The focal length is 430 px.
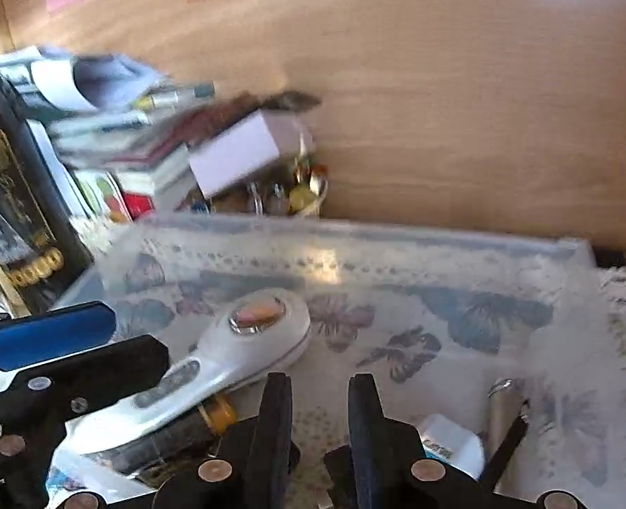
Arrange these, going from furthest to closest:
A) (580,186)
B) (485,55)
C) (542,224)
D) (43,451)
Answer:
(542,224) → (580,186) → (485,55) → (43,451)

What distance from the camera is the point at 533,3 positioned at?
22.5 cm

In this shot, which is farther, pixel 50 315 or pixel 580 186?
pixel 580 186

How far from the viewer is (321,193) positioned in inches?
12.39

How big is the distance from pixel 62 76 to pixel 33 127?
0.151 feet

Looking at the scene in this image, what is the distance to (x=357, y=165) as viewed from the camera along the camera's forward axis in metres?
0.349

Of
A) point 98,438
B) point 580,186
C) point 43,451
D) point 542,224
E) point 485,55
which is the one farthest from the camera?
point 542,224

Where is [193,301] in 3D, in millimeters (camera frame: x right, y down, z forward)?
(-85, 33, 298)

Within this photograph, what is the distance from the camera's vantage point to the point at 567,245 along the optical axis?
0.591ft

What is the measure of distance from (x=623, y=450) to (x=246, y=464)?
7.62 inches

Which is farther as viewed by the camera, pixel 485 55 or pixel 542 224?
pixel 542 224

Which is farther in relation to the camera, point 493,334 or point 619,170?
point 619,170

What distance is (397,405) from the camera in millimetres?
209

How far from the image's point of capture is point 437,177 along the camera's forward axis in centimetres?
33.0

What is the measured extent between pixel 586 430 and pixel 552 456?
26 millimetres

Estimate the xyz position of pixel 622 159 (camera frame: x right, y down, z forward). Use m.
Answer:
(0.230, -0.075, 0.257)

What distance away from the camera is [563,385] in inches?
7.77

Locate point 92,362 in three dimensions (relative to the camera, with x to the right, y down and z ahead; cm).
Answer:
(-6.7, 3.2, 11.5)

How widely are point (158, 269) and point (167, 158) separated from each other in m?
0.083

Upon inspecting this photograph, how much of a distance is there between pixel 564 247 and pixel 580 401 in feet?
0.275

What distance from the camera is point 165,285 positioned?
0.306m

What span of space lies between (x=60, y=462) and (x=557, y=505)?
9.51 inches

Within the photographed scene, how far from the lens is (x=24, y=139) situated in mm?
254
